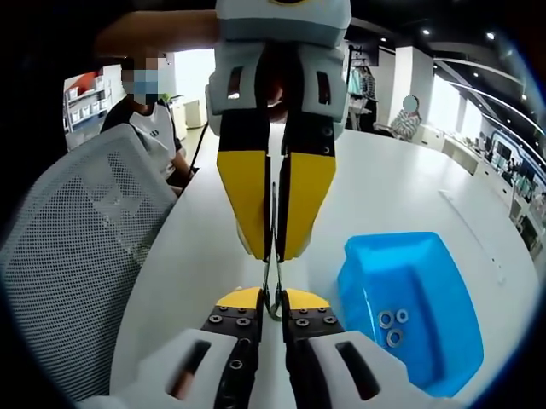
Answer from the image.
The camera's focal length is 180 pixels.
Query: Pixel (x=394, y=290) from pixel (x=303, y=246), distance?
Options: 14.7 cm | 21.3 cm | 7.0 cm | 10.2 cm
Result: 14.7 cm
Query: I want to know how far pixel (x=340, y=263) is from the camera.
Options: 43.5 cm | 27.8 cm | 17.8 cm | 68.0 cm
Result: 17.8 cm
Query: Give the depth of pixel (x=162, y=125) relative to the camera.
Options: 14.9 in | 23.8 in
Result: 23.8 in
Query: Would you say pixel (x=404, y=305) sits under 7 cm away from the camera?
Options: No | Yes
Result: No
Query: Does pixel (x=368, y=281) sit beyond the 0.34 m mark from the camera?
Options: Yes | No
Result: No
